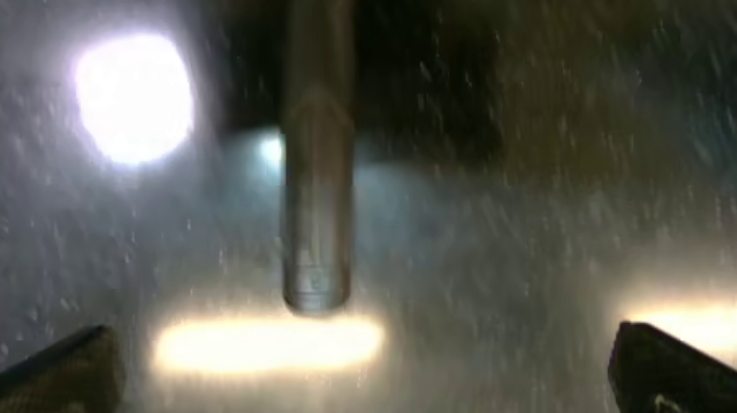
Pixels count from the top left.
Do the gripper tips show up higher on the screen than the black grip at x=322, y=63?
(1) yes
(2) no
2
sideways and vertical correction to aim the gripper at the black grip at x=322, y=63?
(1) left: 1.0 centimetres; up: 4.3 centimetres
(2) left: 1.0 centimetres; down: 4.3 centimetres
1
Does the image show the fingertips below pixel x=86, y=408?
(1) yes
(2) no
2
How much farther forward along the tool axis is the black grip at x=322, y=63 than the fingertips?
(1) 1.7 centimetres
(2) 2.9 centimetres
2
